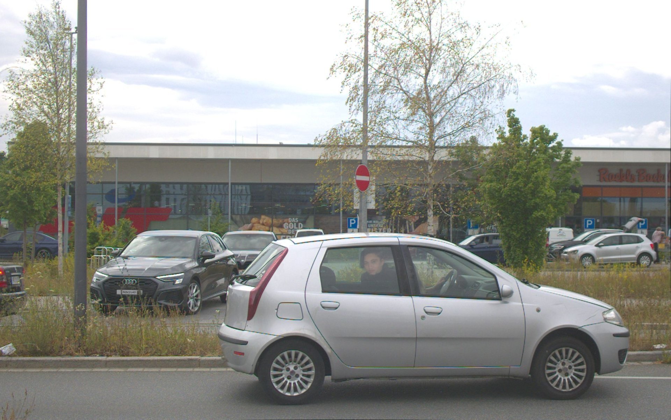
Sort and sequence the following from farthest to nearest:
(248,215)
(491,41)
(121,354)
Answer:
1. (248,215)
2. (491,41)
3. (121,354)

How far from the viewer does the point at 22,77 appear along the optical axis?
92.5 feet

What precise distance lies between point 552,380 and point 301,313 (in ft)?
7.55

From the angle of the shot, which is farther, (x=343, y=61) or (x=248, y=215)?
(x=248, y=215)

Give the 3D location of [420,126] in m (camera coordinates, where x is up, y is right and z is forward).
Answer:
(1.89, 2.10, 28.92)

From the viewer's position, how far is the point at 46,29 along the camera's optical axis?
28.6 metres

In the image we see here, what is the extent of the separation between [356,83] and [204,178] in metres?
45.1

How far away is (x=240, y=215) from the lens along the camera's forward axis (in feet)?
238

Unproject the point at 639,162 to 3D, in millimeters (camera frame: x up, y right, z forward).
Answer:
(2587, 18405, 71976)

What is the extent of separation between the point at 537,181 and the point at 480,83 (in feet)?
15.5

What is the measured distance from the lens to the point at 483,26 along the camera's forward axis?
2828 centimetres

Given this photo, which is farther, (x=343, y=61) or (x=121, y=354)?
(x=343, y=61)

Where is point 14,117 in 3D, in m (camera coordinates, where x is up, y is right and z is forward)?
(2.07, -7.50, 28.20)

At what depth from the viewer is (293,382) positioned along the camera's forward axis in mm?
10187

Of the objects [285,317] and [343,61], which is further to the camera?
[343,61]

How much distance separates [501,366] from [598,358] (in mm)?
1057

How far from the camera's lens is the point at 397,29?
27.9 meters

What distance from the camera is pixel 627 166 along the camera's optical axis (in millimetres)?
74227

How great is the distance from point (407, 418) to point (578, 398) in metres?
1.97

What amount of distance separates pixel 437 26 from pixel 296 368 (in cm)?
1845

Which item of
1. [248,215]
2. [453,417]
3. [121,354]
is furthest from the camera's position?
[248,215]

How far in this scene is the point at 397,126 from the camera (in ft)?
94.7

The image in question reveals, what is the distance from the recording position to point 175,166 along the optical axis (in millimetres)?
72419
